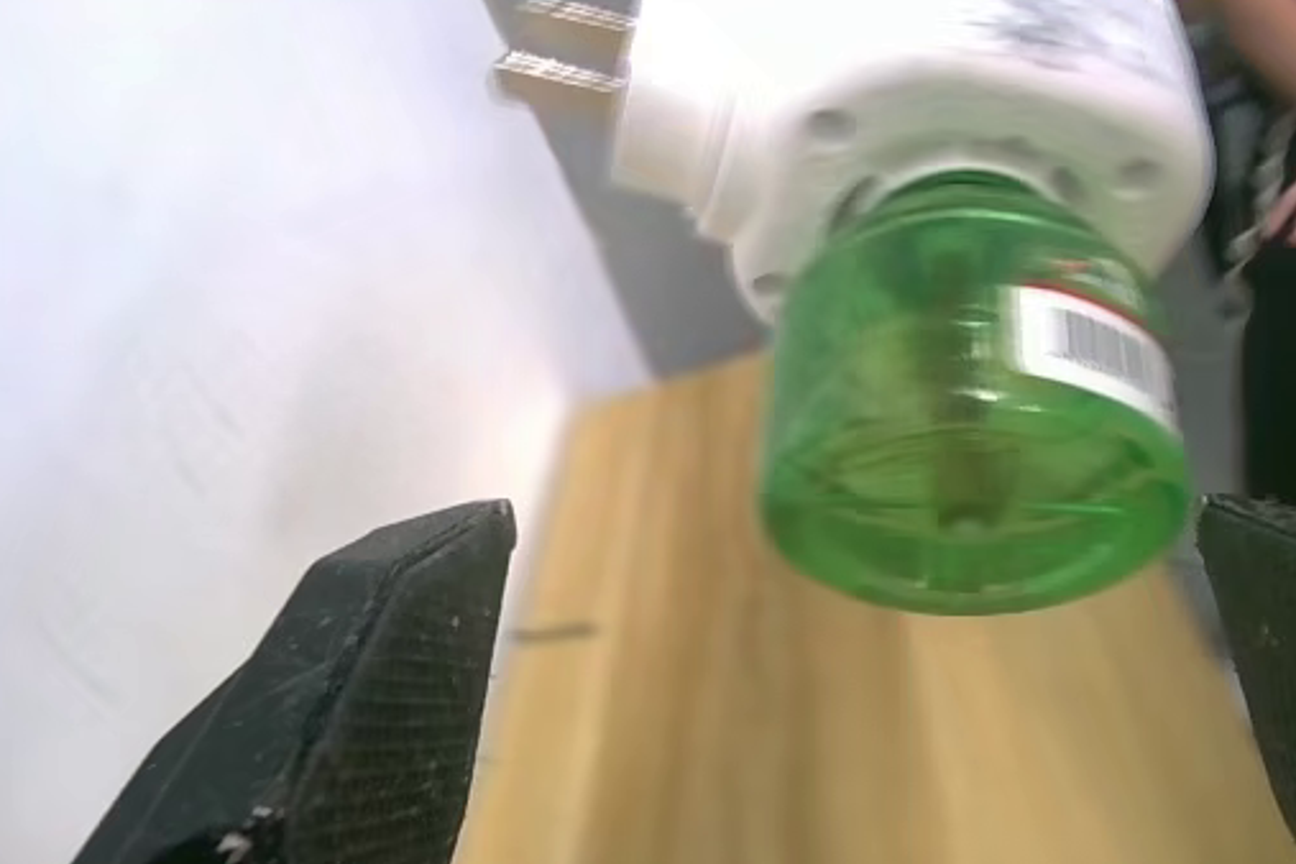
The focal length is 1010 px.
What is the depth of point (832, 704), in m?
0.39
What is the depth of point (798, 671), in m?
0.41
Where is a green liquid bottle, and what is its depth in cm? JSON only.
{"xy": [975, 451], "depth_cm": 9.8}
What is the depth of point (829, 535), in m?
0.11
